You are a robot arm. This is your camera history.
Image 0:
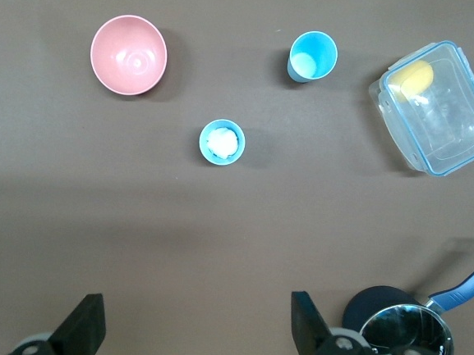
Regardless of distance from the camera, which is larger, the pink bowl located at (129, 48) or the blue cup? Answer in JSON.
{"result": "pink bowl"}
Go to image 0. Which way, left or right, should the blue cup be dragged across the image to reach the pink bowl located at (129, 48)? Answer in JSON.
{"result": "left"}
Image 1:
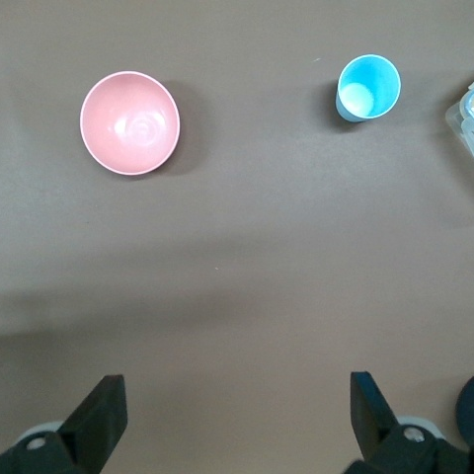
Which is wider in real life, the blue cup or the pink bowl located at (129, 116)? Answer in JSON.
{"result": "pink bowl"}
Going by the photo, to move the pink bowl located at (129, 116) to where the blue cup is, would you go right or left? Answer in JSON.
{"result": "right"}
